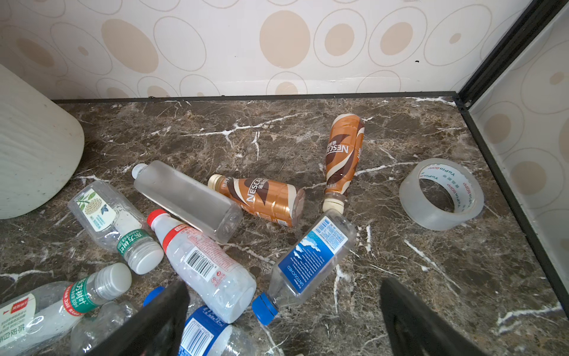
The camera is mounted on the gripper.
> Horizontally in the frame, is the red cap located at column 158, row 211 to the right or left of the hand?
left
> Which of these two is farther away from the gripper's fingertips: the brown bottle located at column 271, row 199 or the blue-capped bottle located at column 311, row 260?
brown bottle
